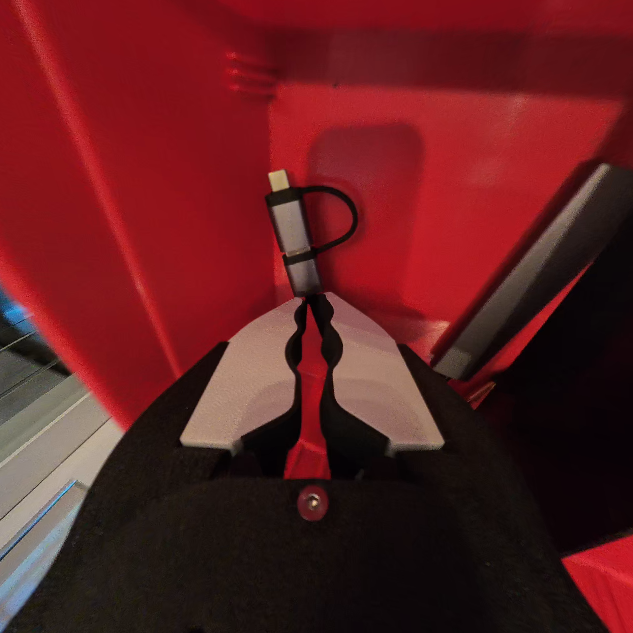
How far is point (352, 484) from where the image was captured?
0.052 m

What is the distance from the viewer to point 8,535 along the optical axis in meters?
1.975

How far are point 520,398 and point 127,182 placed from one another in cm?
16.3

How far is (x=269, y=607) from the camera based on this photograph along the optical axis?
0.038 metres

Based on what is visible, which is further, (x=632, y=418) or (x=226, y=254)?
(x=226, y=254)

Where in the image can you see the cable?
(291, 226)

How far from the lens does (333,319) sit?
0.107 m

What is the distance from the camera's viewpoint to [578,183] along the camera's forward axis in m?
0.087

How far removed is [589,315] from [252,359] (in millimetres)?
116

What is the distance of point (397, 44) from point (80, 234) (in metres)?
0.111

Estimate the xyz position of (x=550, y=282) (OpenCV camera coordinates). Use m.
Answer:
(0.092, -0.013, 0.104)

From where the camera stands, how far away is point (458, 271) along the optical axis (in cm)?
12.2

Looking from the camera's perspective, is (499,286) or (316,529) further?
(499,286)

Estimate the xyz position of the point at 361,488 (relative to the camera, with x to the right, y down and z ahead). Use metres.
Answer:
(0.009, 0.033, 0.051)

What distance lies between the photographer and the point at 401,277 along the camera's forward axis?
134mm

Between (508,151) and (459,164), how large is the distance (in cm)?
1.5

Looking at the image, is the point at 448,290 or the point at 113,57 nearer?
the point at 113,57

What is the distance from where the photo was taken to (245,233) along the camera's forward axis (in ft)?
0.408
